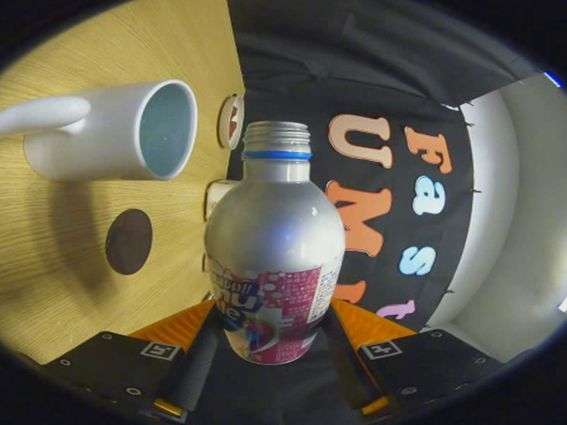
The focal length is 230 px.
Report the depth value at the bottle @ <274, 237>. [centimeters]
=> 8.7
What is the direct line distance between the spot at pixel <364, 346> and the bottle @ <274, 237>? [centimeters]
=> 6.7
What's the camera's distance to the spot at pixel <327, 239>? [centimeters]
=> 9.5
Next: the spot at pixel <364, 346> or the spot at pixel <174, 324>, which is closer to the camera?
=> spot at pixel <364, 346>
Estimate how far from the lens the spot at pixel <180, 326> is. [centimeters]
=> 9.6
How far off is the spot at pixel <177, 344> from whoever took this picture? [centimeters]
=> 7.8
